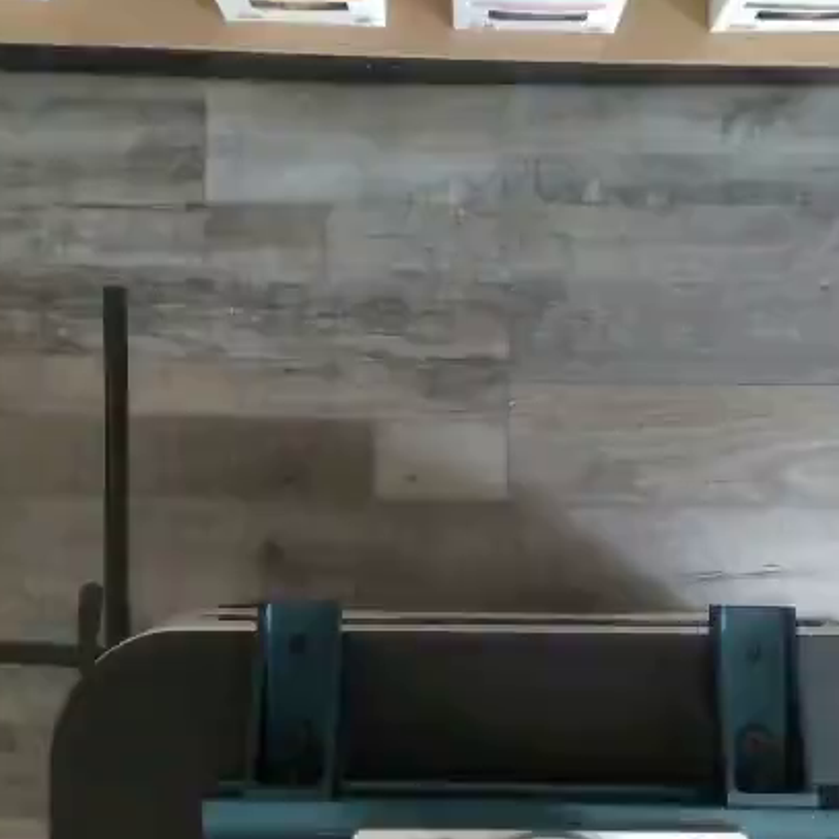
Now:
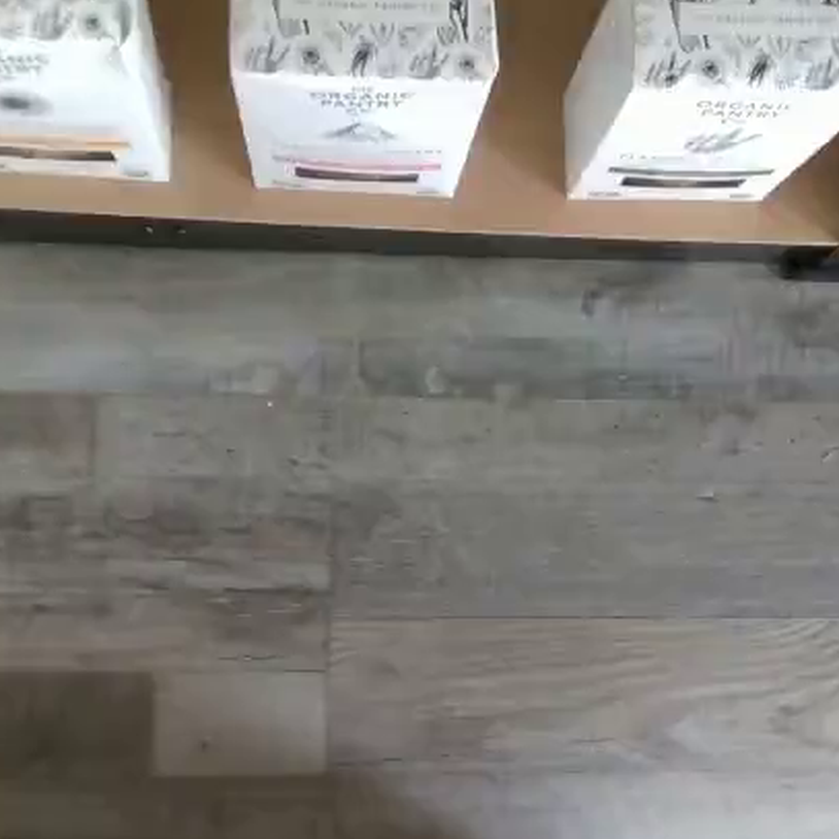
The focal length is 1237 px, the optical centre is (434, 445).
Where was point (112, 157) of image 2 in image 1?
[346, 7]
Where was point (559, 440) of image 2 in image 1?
[698, 239]
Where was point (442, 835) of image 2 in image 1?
[596, 550]
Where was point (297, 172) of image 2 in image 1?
[490, 14]
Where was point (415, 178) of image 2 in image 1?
[585, 17]
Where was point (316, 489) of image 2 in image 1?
[499, 280]
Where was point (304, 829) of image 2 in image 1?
[489, 542]
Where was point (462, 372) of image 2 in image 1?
[620, 183]
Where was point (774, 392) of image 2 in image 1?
out of view
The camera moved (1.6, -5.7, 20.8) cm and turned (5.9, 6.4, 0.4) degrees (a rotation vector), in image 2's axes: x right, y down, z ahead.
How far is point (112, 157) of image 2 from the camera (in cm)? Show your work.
Same point in image 1: (346, 7)
Lens distortion: small
Corrected for the turn = (346, 7) rotated by (-5.9, -6.4, -0.4) degrees = (208, 142)
Shift in x = 208 - 112 = 96 px
Pixels from centre = 208 - 434 = -226 px
Depth = (focal length * move right - pixels from centre * move ahead) / shift = (1237 * 1.6 - (-226) * 20.8) / 96 = (1979.2 - (-4700.8)) / 96 = 6680 / 96 = 69.6 cm
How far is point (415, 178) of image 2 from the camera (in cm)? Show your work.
Same point in image 1: (585, 17)
Lens distortion: small
Corrected for the turn = (585, 17) rotated by (-5.9, -6.4, -0.4) degrees = (441, 157)
Shift in x = 441 - 415 = 26 px
Pixels from centre = 441 - 434 = 7 px
Depth = (focal length * move right - pixels from centre * move ahead) / shift = (1237 * 1.6 - 7 * 20.8) / 26 = (1979.2 - 145.6) / 26 = 1833.6 / 26 = 70.5 cm
